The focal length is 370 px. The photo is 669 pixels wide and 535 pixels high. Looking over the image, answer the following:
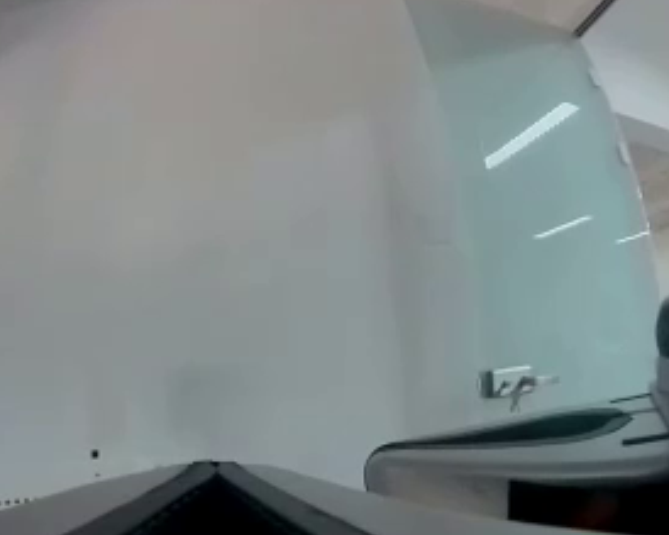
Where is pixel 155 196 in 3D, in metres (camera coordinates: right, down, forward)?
(-0.507, -0.214, 0.970)

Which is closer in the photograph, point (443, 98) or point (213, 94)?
point (213, 94)

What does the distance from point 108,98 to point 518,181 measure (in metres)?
1.368

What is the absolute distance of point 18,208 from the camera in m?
0.853

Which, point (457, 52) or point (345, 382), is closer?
point (345, 382)

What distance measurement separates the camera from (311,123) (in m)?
1.129

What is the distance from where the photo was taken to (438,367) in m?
1.078

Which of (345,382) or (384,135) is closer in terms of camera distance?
(345,382)

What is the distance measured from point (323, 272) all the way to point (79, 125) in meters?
0.907

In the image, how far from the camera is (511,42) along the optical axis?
54.07 inches

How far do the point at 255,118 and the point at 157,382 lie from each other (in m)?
0.840

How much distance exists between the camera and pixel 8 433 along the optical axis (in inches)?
28.62

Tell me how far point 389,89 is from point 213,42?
2.007ft

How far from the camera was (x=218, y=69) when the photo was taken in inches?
43.18

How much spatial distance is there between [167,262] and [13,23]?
1.270 m

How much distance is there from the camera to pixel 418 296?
110.3 centimetres

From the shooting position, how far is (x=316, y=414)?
0.971 meters

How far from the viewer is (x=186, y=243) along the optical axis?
0.968 metres

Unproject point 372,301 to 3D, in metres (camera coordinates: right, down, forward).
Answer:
(0.107, 0.095, 1.067)

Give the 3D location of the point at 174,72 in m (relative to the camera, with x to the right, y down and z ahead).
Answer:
(-0.488, -0.661, 1.061)

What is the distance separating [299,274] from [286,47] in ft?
2.570
